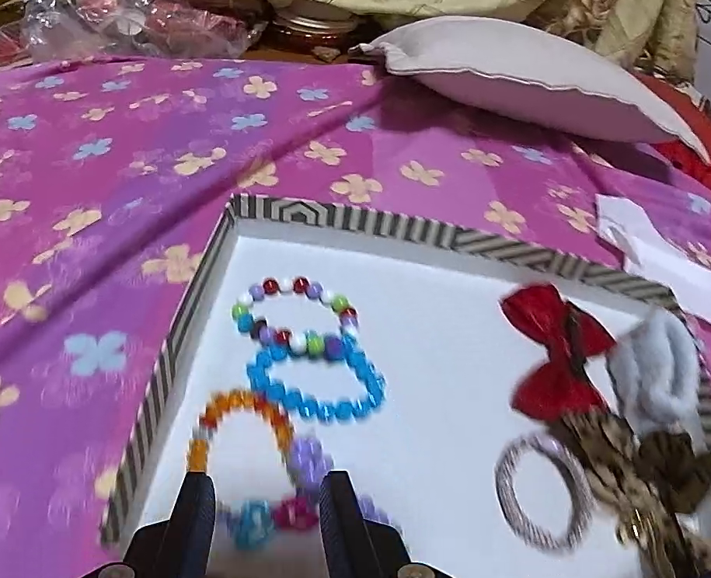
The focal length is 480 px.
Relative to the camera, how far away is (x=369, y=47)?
2.022ft

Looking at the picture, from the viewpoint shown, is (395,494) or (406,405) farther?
(406,405)

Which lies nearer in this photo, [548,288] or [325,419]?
[325,419]

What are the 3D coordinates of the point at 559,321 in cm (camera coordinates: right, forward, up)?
(13.5, 29.4, -1.7)

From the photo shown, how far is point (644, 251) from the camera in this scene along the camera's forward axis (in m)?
0.376

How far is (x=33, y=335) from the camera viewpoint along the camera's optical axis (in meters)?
0.235

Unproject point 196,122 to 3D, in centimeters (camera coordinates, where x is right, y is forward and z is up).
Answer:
(-15.4, 45.1, 17.6)

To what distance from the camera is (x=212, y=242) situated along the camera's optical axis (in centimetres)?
26.7

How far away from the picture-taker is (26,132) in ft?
1.360

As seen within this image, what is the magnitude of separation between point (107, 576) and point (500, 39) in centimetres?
55.5

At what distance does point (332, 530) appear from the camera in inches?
3.79

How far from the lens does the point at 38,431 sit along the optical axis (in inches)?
7.82

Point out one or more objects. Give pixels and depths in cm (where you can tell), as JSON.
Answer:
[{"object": "striped hair tie", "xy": [540, 494]}, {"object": "white pillow", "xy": [517, 74], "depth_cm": 43.0}, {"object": "red bow", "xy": [556, 347], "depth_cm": 28.3}, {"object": "striped-rim white tray", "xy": [451, 360], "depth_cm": 27.4}, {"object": "grey fluffy scrunchie", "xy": [650, 370], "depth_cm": 25.1}, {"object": "plastic bag", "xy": [130, 12], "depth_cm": 65.6}]

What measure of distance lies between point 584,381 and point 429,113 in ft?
1.220

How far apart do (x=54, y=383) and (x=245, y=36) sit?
26.77 inches

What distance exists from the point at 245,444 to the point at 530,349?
0.185 m

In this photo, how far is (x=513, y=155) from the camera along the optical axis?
49.7 centimetres

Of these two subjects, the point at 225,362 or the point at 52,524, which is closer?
the point at 52,524
